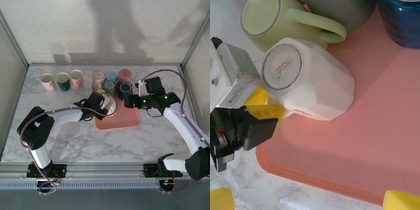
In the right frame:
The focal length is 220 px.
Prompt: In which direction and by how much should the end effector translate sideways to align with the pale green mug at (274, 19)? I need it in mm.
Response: Left by 37 millimetres.

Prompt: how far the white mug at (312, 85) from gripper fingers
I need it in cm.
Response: 13.1 centimetres.

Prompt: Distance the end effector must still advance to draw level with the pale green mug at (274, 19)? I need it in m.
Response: 0.184 metres.

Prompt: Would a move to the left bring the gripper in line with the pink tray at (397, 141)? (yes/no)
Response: No.

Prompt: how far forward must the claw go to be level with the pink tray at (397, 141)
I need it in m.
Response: 0.155 metres.

